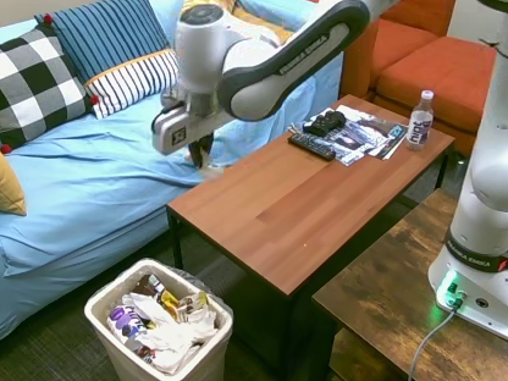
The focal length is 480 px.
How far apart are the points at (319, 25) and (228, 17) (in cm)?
16.8
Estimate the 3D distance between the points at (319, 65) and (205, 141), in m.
0.331
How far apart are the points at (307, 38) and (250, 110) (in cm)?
13.6
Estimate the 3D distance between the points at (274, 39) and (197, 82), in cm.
14.6
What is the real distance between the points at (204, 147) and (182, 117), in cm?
12.4
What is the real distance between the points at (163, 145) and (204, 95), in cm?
11.9
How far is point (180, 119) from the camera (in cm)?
84.6
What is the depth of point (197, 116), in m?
0.872
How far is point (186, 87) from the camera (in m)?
0.820
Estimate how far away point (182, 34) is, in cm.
75.9
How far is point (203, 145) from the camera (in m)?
0.959
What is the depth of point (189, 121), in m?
0.869
